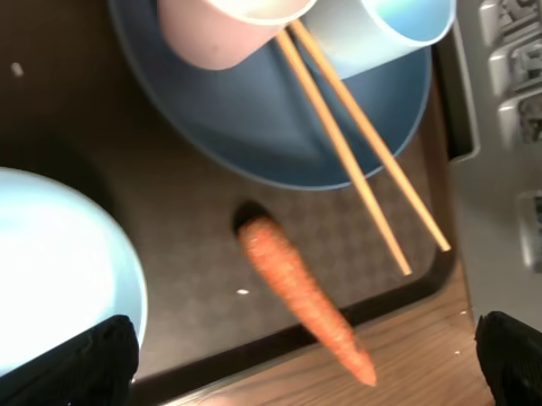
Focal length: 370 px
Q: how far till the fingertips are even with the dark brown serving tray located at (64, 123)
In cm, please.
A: 12.1 centimetres from the fingertips.
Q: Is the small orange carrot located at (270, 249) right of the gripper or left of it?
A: Left, I think.
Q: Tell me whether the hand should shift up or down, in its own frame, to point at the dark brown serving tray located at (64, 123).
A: You'd move up.
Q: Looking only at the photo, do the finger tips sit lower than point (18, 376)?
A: No.
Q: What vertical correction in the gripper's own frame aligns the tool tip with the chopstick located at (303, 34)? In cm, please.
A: In the gripper frame, the vertical correction needed to align with the chopstick located at (303, 34) is 6.7 centimetres up.
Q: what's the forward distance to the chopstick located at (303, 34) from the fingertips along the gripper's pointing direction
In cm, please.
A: Still 18.0 centimetres.
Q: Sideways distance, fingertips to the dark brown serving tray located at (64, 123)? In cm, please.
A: Just about 12.6 centimetres to the left.
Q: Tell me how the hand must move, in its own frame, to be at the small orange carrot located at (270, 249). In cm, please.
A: Move 1.9 centimetres to the left, 4.6 centimetres down and 11.0 centimetres forward.
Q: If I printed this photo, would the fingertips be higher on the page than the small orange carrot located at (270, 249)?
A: No.
